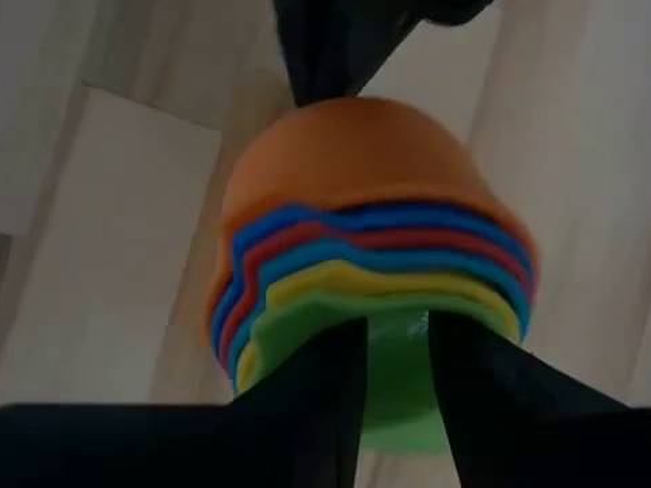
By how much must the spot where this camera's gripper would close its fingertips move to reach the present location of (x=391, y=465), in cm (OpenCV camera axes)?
(0.8, 7.5, 7.7)

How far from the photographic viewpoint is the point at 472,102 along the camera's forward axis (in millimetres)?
179

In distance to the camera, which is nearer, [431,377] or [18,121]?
[431,377]

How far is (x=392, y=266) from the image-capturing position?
0.086 metres

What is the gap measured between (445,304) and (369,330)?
1.7 centimetres

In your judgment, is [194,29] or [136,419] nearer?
[136,419]

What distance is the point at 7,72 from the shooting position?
0.138 metres

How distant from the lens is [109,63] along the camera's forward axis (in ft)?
0.474

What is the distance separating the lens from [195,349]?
15.9 cm

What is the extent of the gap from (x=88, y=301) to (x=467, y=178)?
0.410ft

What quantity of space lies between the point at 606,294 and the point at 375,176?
183 mm

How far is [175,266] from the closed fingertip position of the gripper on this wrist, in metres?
0.086

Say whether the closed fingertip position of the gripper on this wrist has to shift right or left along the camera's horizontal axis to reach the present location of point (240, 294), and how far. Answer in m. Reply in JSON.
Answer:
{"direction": "left", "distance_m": 0.038}

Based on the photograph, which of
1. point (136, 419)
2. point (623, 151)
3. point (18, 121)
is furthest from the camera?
point (623, 151)

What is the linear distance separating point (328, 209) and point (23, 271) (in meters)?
0.110

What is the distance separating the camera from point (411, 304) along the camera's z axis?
8.8cm

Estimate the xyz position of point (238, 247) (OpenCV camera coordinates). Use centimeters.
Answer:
(-1.8, 0.1, 9.6)

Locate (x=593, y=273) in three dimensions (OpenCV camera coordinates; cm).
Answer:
(13.3, 1.4, 20.5)

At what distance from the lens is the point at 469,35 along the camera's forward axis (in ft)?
0.580

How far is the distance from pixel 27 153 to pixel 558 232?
20.9cm

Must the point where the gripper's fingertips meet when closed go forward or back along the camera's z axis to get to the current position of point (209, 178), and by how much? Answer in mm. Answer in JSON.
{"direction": "forward", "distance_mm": 47}

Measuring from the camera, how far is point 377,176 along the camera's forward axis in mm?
89

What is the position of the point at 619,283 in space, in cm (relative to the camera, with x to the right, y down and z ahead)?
(15.1, 2.1, 21.1)

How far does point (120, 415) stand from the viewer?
0.036 metres

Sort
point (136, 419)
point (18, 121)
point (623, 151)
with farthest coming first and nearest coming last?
point (623, 151), point (18, 121), point (136, 419)

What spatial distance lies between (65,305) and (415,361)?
114mm
